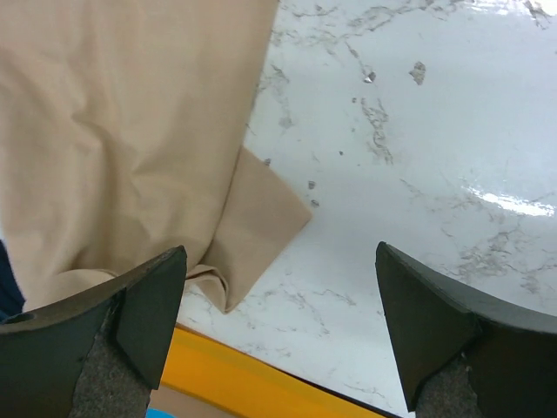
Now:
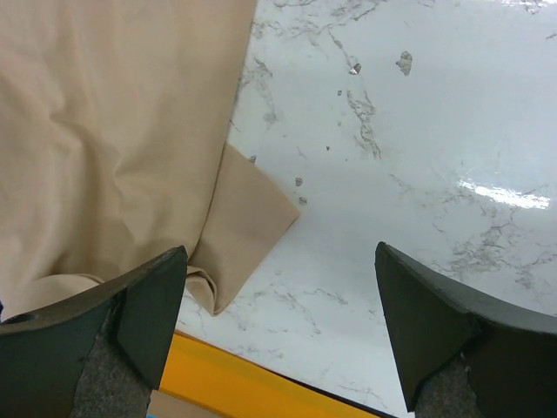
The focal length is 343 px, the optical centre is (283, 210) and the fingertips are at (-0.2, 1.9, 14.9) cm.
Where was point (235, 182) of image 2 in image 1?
[249, 184]
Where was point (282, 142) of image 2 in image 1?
[296, 146]
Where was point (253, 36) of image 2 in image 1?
[272, 43]
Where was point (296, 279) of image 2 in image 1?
[306, 280]
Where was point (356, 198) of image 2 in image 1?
[367, 202]
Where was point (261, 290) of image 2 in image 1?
[271, 289]
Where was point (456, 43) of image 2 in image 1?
[468, 55]
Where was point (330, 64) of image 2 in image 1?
[345, 73]
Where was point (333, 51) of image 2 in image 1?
[349, 60]
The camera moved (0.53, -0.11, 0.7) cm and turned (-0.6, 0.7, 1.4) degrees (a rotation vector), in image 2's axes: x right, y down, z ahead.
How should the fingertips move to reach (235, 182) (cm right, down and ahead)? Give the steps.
In image 1: (249, 184)
Lens distortion: small
Corrected for the turn = (249, 184) rotated by (0.6, -0.7, -1.4) degrees = (244, 181)
Parallax in x = 244 - 235 = 9 px, too small to triangulate
Depth by eye ≈ 22.4 cm
Right of the camera = (x - centre x) × depth / focal length = (235 - 283) × 22.4 / 343 = -3.1 cm
Down from the camera = (y - centre y) × depth / focal length = (182 - 210) × 22.4 / 343 = -1.8 cm
From the fingertips = (right, down, depth) - fingertips = (-3.1, -1.8, 22.4) - (-0.2, 1.9, 14.9) = (-2.9, -3.7, 7.5) cm
Between the fingers? no
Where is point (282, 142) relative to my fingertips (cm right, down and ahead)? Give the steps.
In image 1: (296, 146)
Lens distortion: small
Corrected for the turn = (296, 146) rotated by (0.6, -0.7, -1.4) degrees = (290, 142)
Parallax in x = 290 - 282 = 8 px, too small to triangulate
Depth by eye ≈ 20.6 cm
Right of the camera = (x - centre x) × depth / focal length = (282 - 283) × 20.6 / 343 = -0.1 cm
Down from the camera = (y - centre y) × depth / focal length = (142 - 210) × 20.6 / 343 = -4.1 cm
From the fingertips = (right, down, depth) - fingertips = (-0.1, -4.1, 20.6) - (-0.2, 1.9, 14.9) = (0.1, -6.0, 5.7) cm
Between the fingers? no
